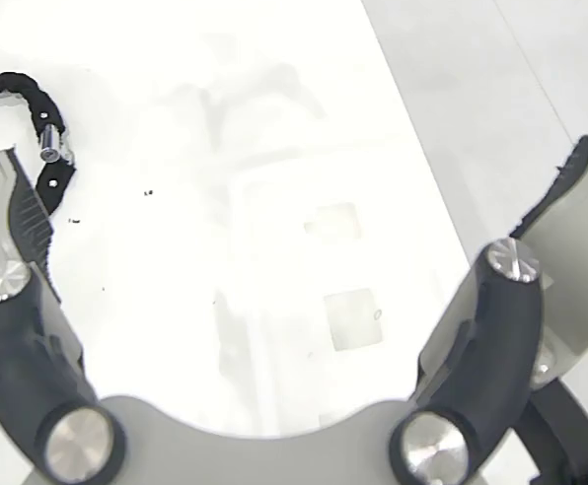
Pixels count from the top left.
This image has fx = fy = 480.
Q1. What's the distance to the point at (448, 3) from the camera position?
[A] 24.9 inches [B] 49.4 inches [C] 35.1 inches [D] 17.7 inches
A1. B

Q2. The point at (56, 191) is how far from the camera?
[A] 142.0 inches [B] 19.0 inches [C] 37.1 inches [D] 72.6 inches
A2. B

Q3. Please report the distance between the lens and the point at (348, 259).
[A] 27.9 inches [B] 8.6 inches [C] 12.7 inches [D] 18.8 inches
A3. D

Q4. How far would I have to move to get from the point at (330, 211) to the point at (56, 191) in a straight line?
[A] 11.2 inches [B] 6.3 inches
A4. A

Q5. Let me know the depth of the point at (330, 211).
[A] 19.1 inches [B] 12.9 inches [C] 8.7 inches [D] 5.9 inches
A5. A

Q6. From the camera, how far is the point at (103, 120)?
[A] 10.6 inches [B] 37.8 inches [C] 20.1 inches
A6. C

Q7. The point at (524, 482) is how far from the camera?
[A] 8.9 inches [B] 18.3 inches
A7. B

